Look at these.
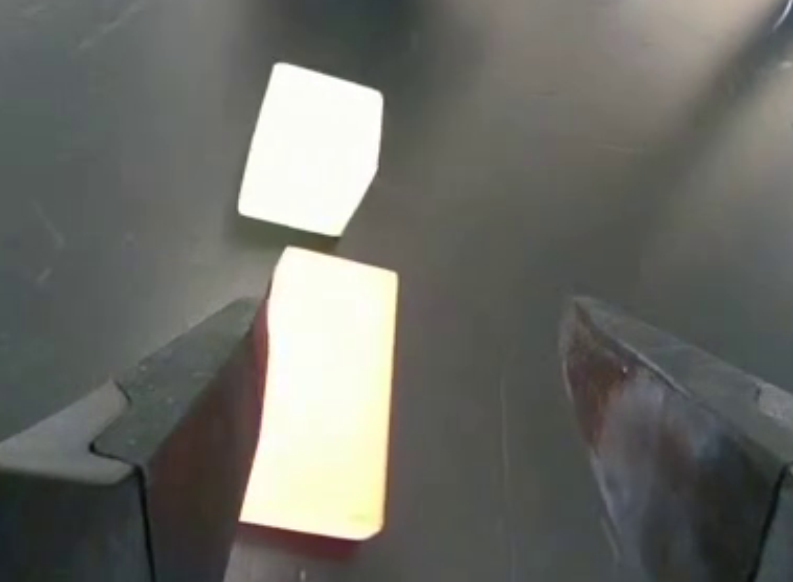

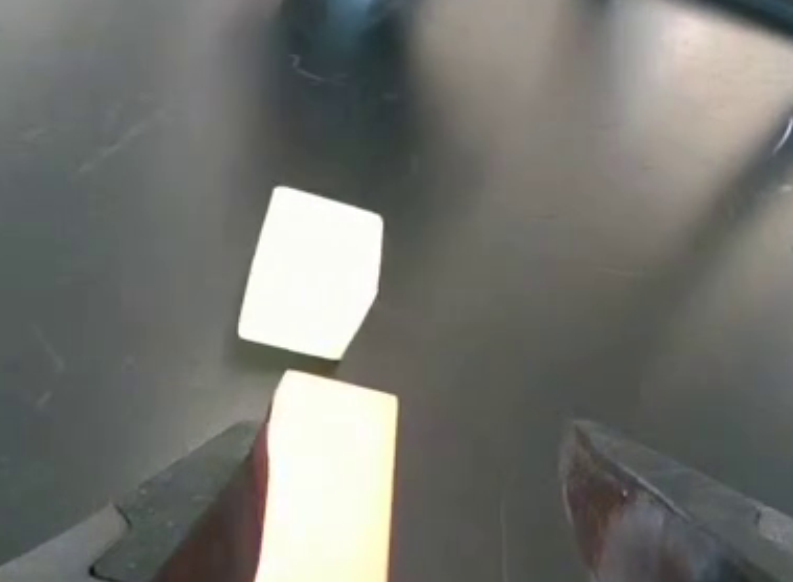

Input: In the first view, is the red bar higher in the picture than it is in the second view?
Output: yes
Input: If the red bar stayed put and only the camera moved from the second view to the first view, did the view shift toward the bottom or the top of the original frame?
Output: the bottom
